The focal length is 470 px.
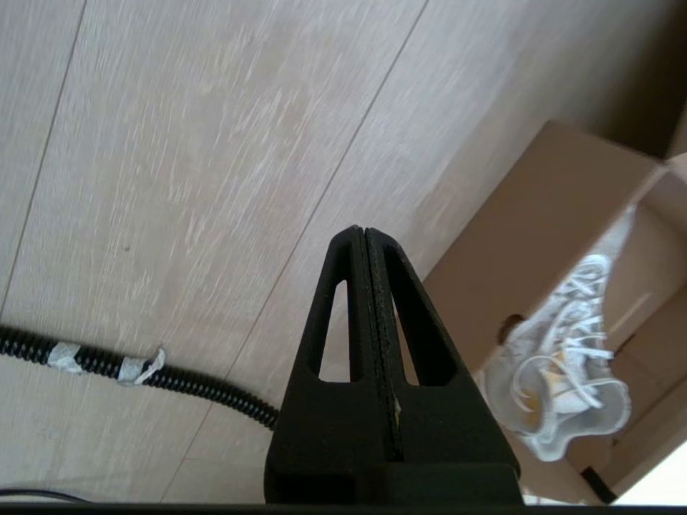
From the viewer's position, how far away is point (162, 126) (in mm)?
333

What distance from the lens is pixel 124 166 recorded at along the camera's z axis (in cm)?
33.9

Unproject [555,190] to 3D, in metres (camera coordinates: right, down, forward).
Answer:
(0.169, -0.053, 0.379)

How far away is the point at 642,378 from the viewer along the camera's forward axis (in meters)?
0.580

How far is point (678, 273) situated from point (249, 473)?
22.50 inches

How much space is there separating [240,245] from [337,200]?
9.3 centimetres

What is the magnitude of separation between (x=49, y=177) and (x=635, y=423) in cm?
66.2

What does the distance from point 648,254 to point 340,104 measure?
410mm

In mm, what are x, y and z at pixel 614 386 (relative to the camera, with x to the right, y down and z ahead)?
(256, 123, 448)

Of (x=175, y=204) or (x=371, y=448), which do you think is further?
(x=175, y=204)

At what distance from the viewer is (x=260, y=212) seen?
1.277ft

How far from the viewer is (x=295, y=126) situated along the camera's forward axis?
0.362 meters

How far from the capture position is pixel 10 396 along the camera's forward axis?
410 millimetres

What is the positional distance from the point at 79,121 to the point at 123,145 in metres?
0.032

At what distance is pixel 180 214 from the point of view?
37.0 centimetres

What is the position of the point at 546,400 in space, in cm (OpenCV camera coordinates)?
(18.5, 13.1, 43.2)

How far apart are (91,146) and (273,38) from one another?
5.96 inches

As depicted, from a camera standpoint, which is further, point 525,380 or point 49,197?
point 525,380

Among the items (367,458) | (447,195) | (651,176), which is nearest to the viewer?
(367,458)

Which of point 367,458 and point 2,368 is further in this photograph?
point 2,368

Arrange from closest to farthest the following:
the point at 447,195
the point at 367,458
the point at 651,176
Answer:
the point at 367,458
the point at 651,176
the point at 447,195

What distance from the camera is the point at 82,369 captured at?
0.391m

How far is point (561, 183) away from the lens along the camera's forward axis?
1.238 feet
